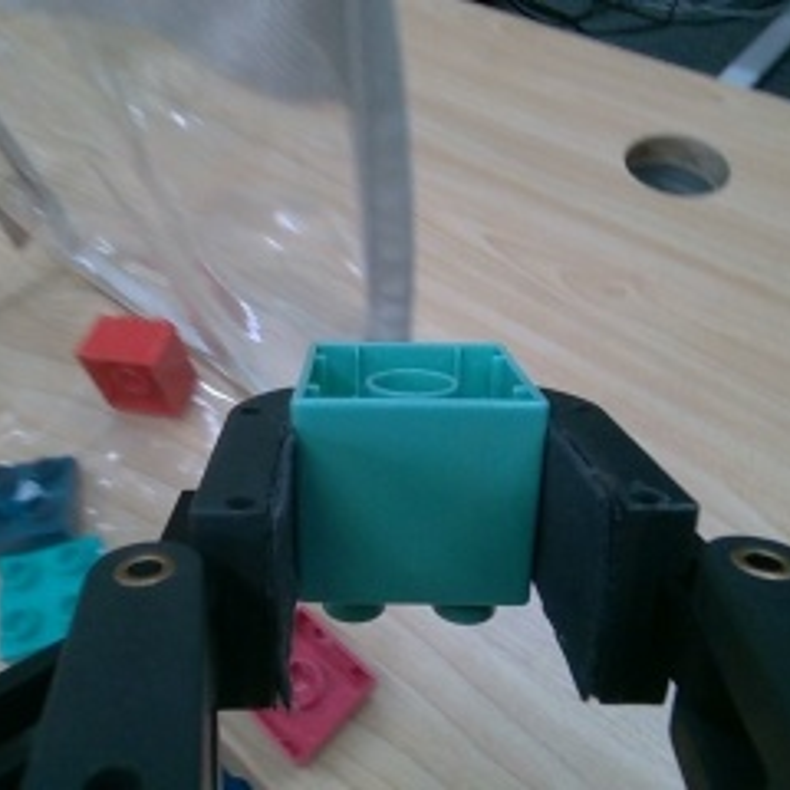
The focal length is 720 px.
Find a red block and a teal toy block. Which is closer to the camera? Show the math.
Red block: at (133, 353), depth ≈ 24.4 cm
Teal toy block: at (419, 416), depth ≈ 8.8 cm
Depths: 8.8 < 24.4
Answer: teal toy block
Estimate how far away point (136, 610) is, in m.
0.062
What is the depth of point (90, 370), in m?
0.253
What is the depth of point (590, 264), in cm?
30.9
